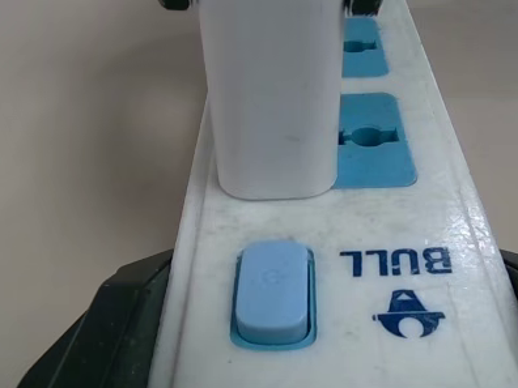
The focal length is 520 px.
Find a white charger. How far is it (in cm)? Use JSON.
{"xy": [272, 59], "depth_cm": 7.9}
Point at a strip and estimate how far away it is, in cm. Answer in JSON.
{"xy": [345, 344], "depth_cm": 7.6}
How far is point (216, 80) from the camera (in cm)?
8.4
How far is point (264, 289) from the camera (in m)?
0.080
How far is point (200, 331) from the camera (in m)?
0.078
